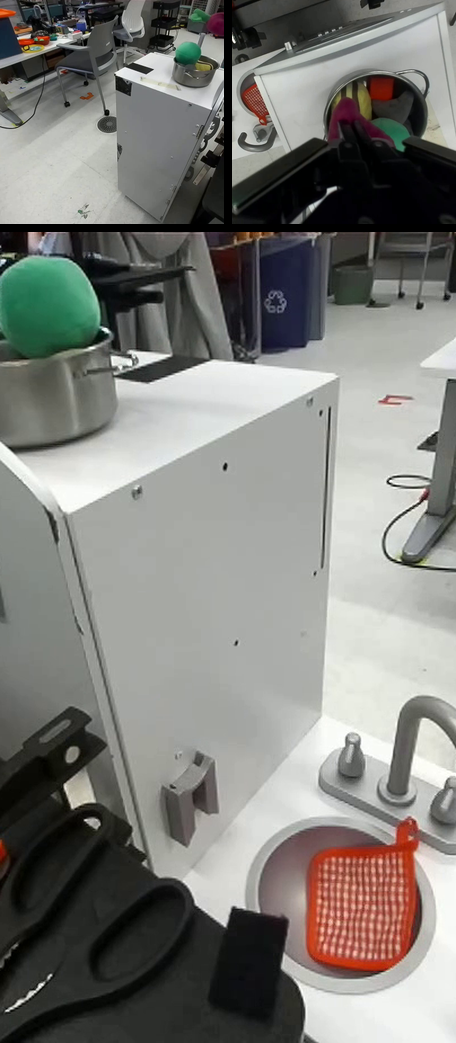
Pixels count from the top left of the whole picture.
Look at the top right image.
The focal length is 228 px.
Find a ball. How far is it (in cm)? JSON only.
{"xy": [393, 130], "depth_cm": 24.0}
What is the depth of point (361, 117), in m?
0.17
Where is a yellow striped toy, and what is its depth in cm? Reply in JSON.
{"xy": [359, 96], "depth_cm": 27.0}
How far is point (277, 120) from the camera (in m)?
0.34
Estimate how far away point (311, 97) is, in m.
0.32
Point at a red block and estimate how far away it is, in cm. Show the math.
Pixel: (381, 88)
Edges: (368, 87), (393, 89)
Apparent size = √((393 − 368)² + (89 − 87)²) = 25 px
Real size ≈ 3.1 cm
Depth = focal length × real size ÷ apparent size = 228 × 3.1 ÷ 25 = 28.3 cm
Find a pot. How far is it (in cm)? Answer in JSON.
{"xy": [419, 116], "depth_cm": 27.0}
